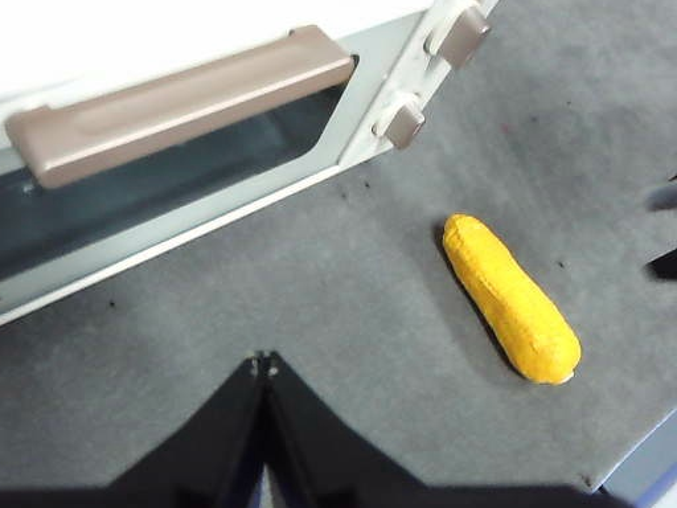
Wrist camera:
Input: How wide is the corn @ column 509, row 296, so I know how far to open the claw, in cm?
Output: Close to 4.2 cm.
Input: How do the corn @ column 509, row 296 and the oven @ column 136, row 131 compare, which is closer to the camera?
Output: The oven is closer.
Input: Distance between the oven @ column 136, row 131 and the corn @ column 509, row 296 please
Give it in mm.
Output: That's roughly 296 mm.
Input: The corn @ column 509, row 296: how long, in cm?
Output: Approximately 13.4 cm.
